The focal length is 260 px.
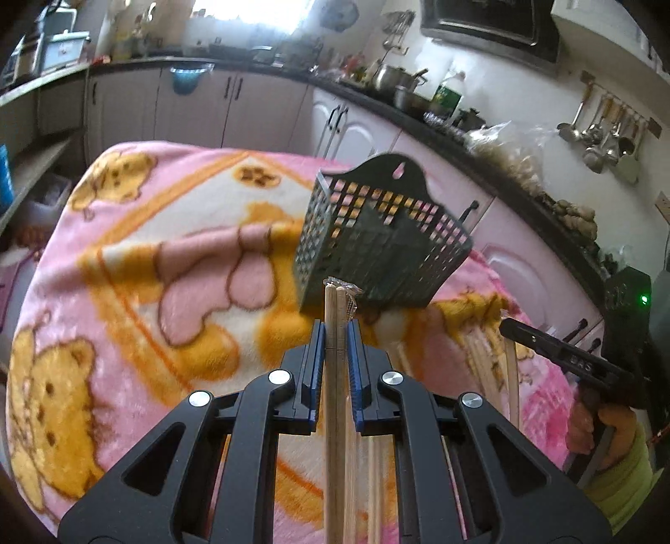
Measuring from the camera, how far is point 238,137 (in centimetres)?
125.6

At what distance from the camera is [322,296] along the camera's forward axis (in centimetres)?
25.7

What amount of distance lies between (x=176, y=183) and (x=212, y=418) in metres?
0.40

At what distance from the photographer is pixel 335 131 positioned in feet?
3.42

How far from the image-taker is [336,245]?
210 mm

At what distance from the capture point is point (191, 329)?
7.97 inches

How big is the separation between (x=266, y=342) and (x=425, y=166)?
2.198ft

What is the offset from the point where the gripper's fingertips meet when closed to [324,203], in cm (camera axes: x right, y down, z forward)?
(-0.8, -8.9, 8.5)

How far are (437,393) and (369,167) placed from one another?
0.25 m

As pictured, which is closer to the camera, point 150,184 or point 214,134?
point 150,184

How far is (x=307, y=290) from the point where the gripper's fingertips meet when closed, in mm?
117

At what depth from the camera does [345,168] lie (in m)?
0.59

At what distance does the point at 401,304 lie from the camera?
11.97 inches

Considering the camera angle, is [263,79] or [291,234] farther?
[263,79]

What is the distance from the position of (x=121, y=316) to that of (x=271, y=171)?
37.5cm

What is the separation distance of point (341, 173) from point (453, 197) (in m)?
0.49

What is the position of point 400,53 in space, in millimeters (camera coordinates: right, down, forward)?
(440, -1430, 1249)

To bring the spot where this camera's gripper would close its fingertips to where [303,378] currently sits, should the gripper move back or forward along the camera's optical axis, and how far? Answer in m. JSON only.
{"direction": "back", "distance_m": 0.046}

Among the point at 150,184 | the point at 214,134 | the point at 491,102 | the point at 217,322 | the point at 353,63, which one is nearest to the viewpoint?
the point at 217,322

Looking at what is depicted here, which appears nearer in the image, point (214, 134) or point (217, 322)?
point (217, 322)

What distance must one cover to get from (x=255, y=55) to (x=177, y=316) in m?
1.60

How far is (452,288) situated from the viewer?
0.39 meters

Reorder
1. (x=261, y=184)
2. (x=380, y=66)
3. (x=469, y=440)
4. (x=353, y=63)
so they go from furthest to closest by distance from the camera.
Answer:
(x=353, y=63)
(x=380, y=66)
(x=261, y=184)
(x=469, y=440)

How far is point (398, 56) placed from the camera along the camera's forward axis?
1.27 metres

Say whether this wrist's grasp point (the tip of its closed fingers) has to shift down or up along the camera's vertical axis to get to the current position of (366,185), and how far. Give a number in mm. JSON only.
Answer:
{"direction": "up", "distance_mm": 119}

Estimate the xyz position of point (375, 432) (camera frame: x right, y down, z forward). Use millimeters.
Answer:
(13, 52, 68)

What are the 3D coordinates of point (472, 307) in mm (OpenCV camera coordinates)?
(209, 61, 348)
